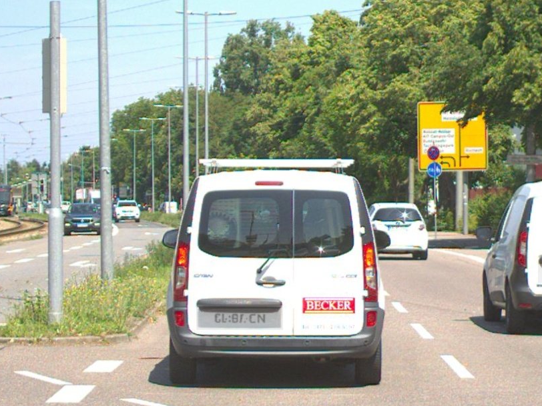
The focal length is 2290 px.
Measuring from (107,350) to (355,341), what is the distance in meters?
5.32

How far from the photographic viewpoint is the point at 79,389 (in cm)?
1814

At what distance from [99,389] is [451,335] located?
8.46m

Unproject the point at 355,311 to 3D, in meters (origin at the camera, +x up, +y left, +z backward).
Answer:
(-0.84, -0.65, -17.78)

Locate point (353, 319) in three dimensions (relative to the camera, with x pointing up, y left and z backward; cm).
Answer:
(-89, -64, -1775)

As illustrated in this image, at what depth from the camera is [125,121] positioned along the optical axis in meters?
32.1

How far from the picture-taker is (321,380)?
19.2 m

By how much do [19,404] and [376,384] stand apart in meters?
3.08

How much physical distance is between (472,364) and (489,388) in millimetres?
2790

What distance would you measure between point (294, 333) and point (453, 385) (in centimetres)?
162

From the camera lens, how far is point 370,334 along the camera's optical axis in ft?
58.3

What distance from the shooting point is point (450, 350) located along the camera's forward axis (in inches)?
901

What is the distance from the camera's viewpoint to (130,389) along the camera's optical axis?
59.6ft

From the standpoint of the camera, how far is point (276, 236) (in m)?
19.7

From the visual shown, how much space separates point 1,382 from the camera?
18840 millimetres

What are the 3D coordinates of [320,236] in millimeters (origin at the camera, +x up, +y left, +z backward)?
(-288, -430, -19660)

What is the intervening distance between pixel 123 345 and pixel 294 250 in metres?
6.23

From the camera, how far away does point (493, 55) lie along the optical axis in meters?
77.9
